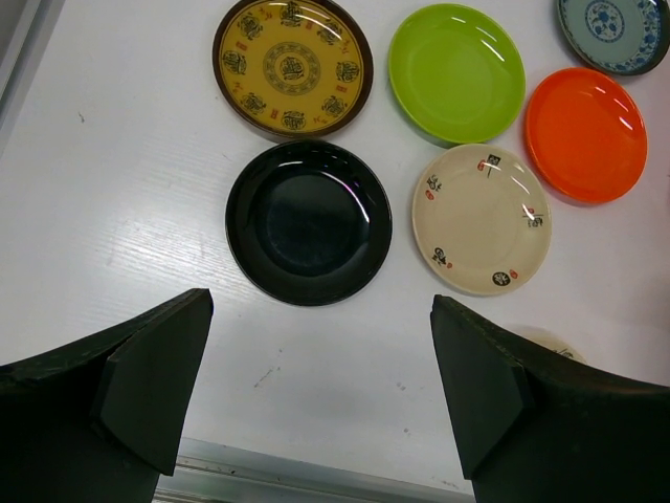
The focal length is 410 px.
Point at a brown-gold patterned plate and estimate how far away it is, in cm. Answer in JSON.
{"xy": [291, 60], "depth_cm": 39.4}
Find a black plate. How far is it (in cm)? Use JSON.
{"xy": [308, 212], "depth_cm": 37.9}
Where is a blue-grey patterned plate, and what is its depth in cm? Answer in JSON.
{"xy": [620, 37], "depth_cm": 47.7}
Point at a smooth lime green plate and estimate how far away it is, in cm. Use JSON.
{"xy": [456, 72], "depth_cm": 42.8}
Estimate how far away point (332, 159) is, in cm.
38.0
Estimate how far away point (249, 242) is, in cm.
36.0
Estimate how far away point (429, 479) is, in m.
0.379
